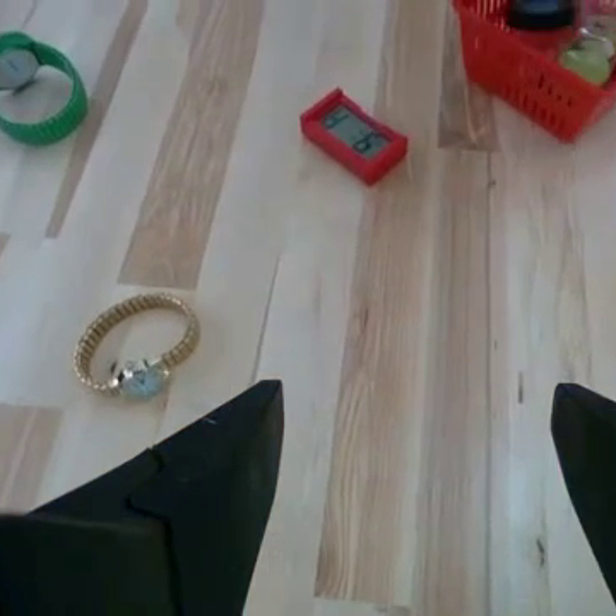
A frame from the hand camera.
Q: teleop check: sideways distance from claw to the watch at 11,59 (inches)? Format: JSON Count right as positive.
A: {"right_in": -9}
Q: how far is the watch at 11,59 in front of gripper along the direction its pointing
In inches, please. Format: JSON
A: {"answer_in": 12}
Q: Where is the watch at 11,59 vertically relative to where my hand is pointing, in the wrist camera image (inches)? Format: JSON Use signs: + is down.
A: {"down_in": -3}
